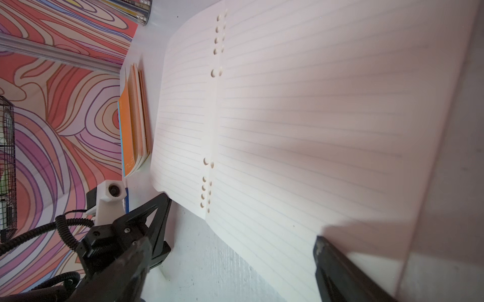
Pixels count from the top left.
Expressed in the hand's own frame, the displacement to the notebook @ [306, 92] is 1.6 in right, 2.8 in up and 1.7 in forward.
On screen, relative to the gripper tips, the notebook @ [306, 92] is higher.
